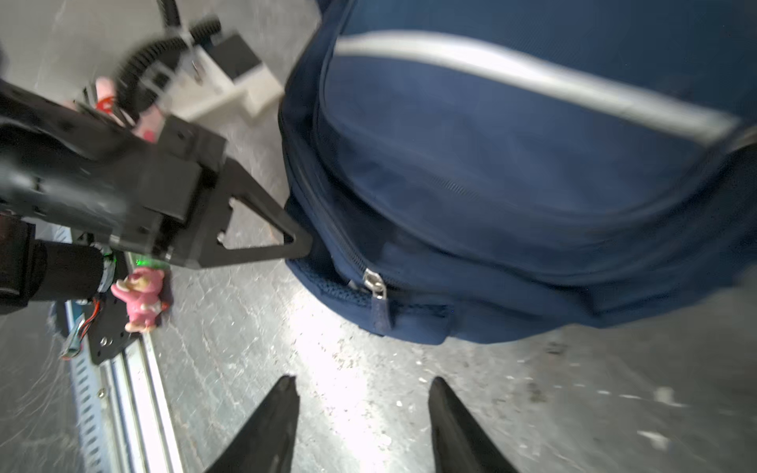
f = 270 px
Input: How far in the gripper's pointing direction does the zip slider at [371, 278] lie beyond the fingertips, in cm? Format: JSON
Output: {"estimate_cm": 6.5}
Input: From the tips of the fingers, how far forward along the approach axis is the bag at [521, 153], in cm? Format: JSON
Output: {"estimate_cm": 7.9}
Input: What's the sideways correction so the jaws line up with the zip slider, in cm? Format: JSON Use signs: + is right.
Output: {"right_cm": 0.6}
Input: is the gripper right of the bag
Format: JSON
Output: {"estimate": false}
